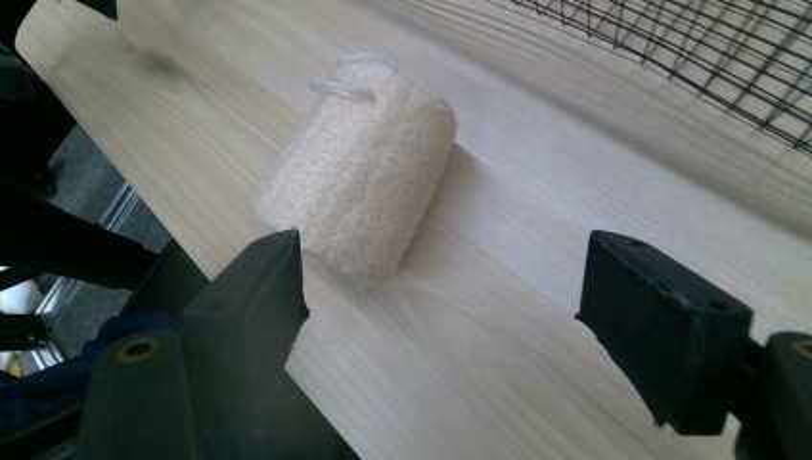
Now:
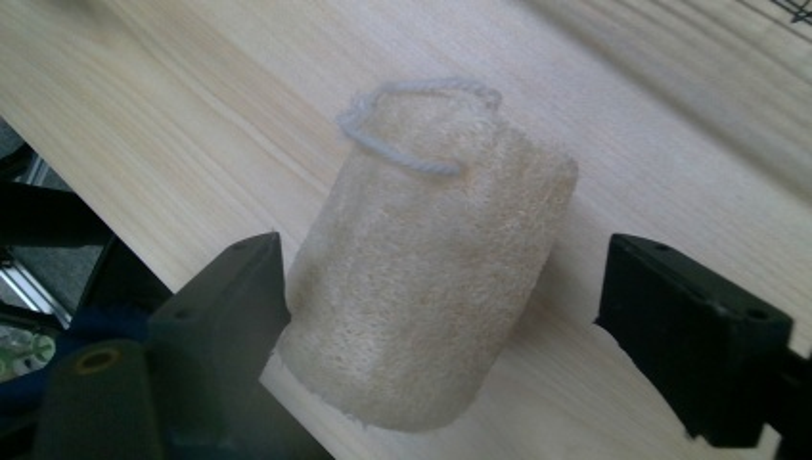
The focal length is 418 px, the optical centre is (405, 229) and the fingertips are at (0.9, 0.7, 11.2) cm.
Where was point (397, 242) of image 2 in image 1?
[330, 133]
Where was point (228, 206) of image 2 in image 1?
[242, 189]
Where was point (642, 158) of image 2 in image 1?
[513, 125]
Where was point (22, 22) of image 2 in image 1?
[126, 84]
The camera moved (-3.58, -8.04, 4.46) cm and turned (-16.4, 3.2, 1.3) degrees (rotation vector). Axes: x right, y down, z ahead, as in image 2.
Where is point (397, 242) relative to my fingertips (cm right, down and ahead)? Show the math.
In image 1: (330, 133)
Lens distortion: small
Without the rotation = (330, 133) rotated by (16.4, -3.2, -1.3) degrees = (291, -6)
Disparity in y = -6 - 242 = -248 px
Pixels from centre = -6 - 229 = -235 px
Depth = (focal length × move down - pixels from centre × move ahead) / disparity = (418 × (-8.04) - (-235) × 4.46) / (-248) = (-3360.72 - (-1048.1)) / (-248) = -2312.62 / (-248) = 9.3 cm
Right of the camera = (x - centre x) × depth / focal length = (397 - 405) × 9.3 / 418 = -0.2 cm
Down from the camera = (y - centre y) × depth / focal length = (242 - 229) × 9.3 / 418 = 0.3 cm
Offset = (right, down, depth) - fingertips = (-0.2, 0.3, 9.3) - (0.9, 0.7, 11.2) = (-1.1, -0.4, -1.9) cm
Between the fingers? yes
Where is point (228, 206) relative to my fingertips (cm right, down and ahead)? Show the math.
In image 1: (242, 189)
Lens distortion: small
Without the rotation = (242, 189) rotated by (16.4, -3.2, -1.3) degrees = (199, 63)
Disparity in y = 63 - 206 = -143 px
Pixels from centre = 63 - 229 = -166 px
Depth = (focal length × move down - pixels from centre × move ahead) / disparity = (418 × (-8.04) - (-166) × 4.46) / (-143) = (-3360.72 - (-740.36)) / (-143) = -2620.36 / (-143) = 18.3 cm
Right of the camera = (x - centre x) × depth / focal length = (228 - 405) × 18.3 / 418 = -7.7 cm
Down from the camera = (y - centre y) × depth / focal length = (206 - 229) × 18.3 / 418 = -1.0 cm
Offset = (right, down, depth) - fingertips = (-7.7, -1.0, 18.3) - (0.9, 0.7, 11.2) = (-8.6, -1.7, 7.1) cm
Between the fingers? no
